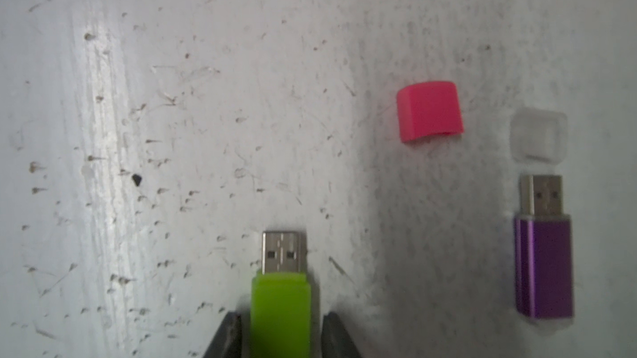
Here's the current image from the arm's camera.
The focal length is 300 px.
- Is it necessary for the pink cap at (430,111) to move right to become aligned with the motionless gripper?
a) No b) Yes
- a
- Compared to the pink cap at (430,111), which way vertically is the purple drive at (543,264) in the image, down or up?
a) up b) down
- b
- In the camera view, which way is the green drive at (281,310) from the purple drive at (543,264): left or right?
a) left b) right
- a
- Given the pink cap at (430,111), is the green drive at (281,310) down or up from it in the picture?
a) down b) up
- a
